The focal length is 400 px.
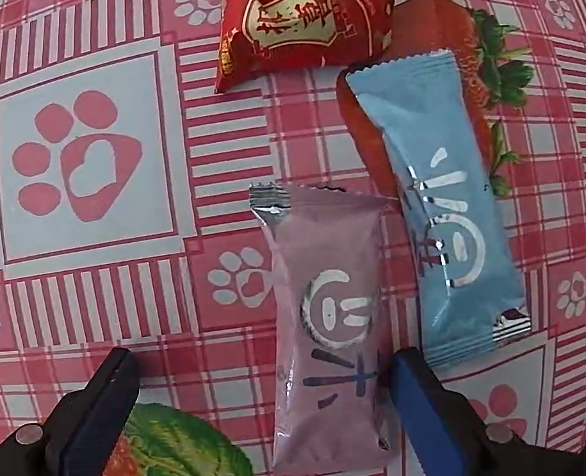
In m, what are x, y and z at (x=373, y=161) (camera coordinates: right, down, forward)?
(0.027, -0.026, 0.130)

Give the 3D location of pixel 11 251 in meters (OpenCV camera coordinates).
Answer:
(-0.104, 0.004, 0.118)

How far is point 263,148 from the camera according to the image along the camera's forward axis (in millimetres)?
127

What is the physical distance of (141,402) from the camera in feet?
0.408

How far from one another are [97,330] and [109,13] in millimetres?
119

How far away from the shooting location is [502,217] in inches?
5.35

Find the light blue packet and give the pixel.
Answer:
(440, 211)

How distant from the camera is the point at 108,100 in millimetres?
122

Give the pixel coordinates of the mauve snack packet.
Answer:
(328, 327)

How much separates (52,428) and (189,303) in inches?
2.67

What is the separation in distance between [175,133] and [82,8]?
71 mm

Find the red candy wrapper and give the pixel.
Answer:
[305, 13]

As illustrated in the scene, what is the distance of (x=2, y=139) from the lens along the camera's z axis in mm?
117

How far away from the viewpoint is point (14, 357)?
4.68 inches

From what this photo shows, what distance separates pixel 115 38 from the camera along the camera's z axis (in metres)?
0.121

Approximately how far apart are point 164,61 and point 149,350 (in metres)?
0.101

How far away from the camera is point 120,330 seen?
123 millimetres

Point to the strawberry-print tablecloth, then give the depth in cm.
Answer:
[81, 262], 12.1 cm
